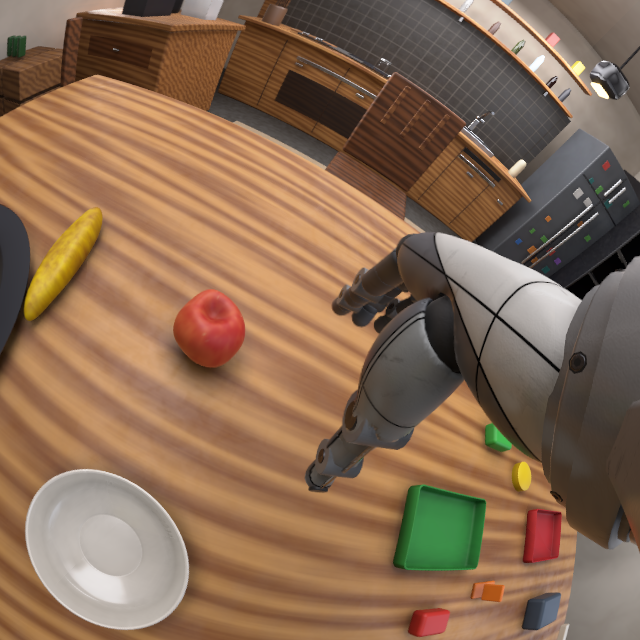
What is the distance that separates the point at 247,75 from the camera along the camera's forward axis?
7.260 feet

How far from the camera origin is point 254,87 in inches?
90.93

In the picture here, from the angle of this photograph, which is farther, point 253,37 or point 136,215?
point 253,37

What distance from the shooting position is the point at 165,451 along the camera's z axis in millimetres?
298

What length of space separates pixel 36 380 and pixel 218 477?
0.871 ft

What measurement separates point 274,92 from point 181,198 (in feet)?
8.930

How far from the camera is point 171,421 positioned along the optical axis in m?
0.319

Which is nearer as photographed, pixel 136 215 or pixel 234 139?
pixel 136 215

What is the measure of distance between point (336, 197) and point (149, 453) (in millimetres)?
687

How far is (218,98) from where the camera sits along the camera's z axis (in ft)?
7.661

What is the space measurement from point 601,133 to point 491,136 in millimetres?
1839

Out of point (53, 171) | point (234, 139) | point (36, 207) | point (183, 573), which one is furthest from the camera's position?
point (234, 139)

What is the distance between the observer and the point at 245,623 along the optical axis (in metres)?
0.220

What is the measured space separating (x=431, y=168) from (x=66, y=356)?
3097 millimetres

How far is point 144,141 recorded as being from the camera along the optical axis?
52.3 cm

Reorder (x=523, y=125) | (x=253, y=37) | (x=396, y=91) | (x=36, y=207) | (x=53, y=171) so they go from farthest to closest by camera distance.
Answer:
(x=523, y=125), (x=253, y=37), (x=396, y=91), (x=53, y=171), (x=36, y=207)

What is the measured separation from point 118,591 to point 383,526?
0.367 m

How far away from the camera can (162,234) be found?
0.438m

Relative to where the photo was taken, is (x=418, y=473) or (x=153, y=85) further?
(x=153, y=85)

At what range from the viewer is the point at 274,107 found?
2.455 meters

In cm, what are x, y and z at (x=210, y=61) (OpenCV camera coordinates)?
(-83.6, -197.3, 157.3)

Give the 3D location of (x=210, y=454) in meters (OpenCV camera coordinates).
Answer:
(-0.133, 0.163, 0.322)

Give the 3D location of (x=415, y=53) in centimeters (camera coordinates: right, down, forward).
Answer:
(96.3, -268.6, 206.0)
